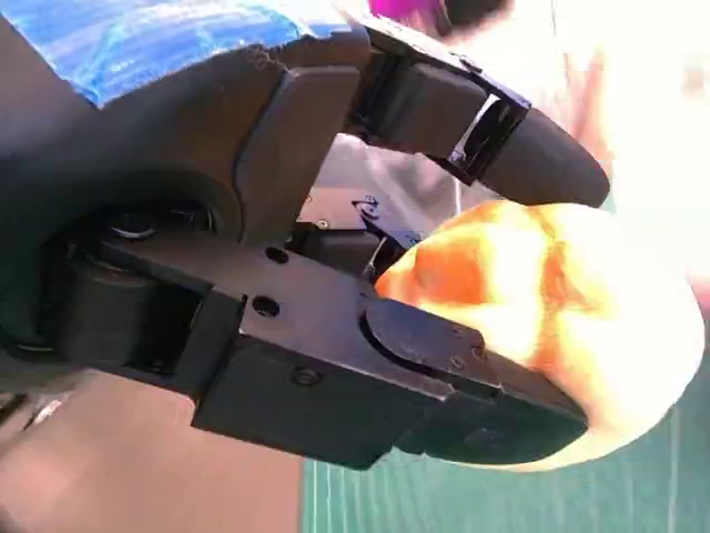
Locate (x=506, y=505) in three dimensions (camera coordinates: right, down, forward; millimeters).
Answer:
(73, 113, 206)

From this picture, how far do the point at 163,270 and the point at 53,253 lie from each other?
14 mm

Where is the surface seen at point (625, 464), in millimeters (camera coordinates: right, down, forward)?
(124, 89, 196)

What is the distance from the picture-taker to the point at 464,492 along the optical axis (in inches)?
8.76

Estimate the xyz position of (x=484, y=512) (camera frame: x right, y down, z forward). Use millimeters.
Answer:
(63, 118, 209)

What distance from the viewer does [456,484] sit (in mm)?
228

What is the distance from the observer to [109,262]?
0.183 feet

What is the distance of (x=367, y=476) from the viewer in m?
0.259

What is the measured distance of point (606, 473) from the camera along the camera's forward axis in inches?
7.76

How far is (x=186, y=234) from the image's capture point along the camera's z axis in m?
0.062

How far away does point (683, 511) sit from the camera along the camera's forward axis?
0.564ft

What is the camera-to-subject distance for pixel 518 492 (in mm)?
209

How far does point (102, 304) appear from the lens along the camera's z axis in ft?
0.186
